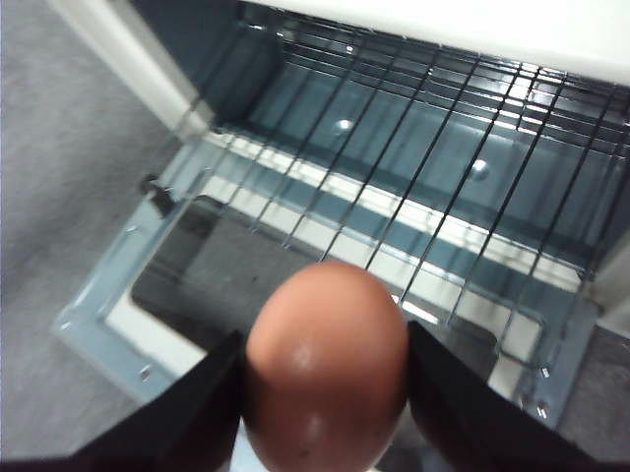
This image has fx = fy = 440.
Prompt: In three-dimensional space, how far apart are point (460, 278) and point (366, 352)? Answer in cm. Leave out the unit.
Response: 19.3

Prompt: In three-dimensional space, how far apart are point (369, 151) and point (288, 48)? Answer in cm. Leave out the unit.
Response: 11.6

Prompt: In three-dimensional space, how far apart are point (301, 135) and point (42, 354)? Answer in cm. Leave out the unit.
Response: 25.8

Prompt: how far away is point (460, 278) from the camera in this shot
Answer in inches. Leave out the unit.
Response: 10.8

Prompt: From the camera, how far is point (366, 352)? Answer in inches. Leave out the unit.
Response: 3.8

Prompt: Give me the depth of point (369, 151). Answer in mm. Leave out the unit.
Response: 309

